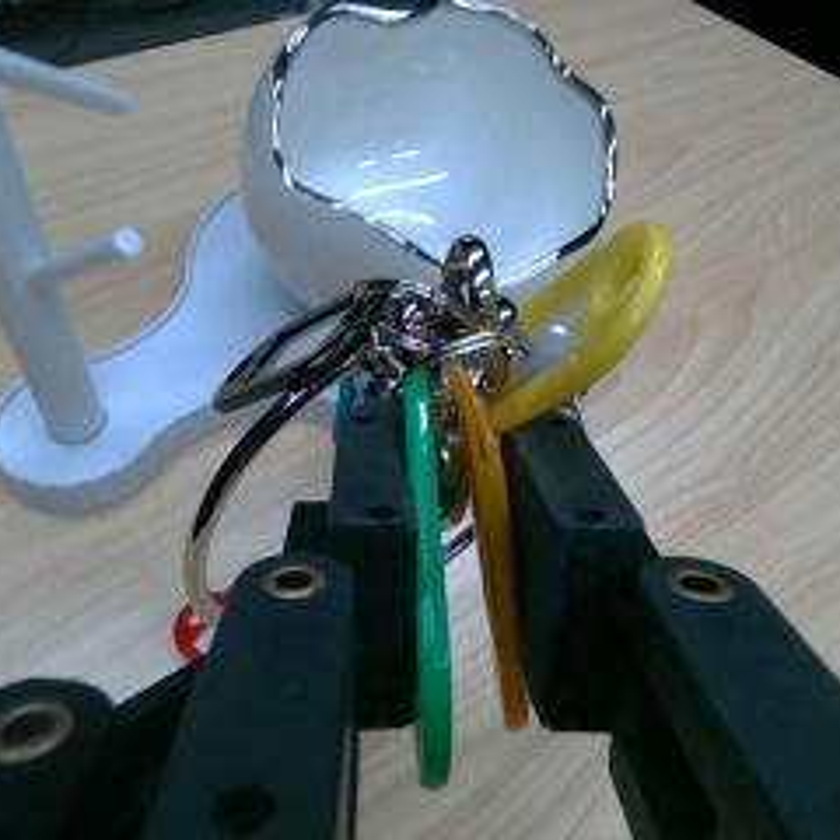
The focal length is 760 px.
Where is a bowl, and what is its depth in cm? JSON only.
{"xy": [432, 131], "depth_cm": 33.0}
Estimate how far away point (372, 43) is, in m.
0.261
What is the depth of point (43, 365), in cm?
23.3
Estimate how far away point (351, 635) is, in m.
0.065
